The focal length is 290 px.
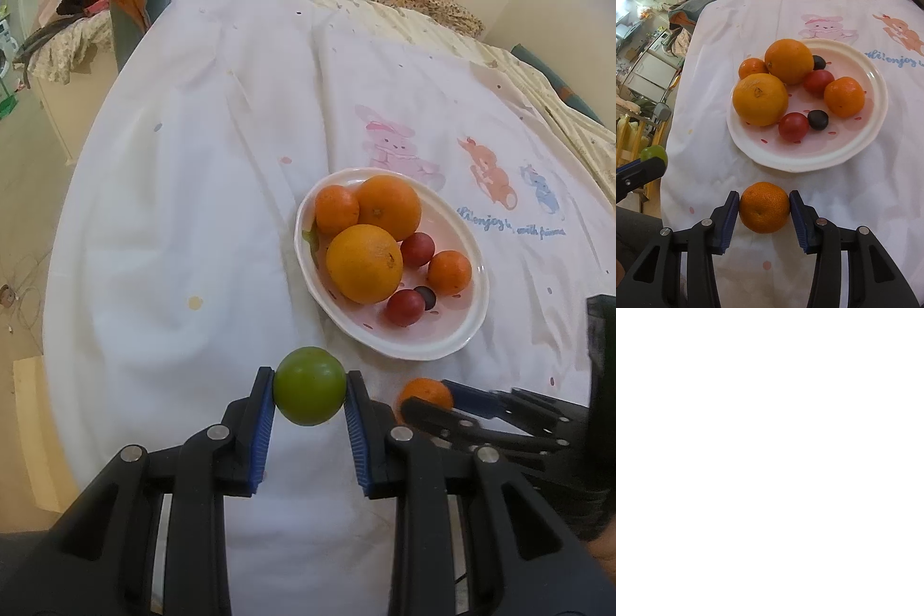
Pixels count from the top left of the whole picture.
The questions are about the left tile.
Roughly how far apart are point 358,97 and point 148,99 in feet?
0.95

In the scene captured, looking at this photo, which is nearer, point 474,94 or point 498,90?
point 474,94

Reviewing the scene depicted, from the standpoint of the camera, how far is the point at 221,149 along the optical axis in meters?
0.25

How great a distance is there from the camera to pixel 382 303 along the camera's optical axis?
24.8 centimetres

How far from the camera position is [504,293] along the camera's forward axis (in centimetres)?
27.9

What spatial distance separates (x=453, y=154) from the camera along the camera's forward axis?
1.130 ft

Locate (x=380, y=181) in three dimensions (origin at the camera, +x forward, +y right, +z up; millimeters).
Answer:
(230, 63, 109)

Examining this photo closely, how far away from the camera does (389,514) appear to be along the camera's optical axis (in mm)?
173

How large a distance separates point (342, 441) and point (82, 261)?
25.2cm

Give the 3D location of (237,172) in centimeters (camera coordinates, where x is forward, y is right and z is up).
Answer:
(24.7, -6.6, 12.6)

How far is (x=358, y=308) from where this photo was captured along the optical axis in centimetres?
23.6

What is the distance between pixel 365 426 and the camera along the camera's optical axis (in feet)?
0.27

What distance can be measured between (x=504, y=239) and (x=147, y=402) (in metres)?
0.41

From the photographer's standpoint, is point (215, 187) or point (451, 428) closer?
point (451, 428)

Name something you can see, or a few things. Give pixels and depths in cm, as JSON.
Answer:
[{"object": "white tablecloth", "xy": [193, 214], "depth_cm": 21.5}, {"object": "round green fruit", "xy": [309, 386], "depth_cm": 10.6}]

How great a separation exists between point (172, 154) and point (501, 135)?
0.59 metres

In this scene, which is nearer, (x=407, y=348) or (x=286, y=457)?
(x=286, y=457)

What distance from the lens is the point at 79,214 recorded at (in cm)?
20.0
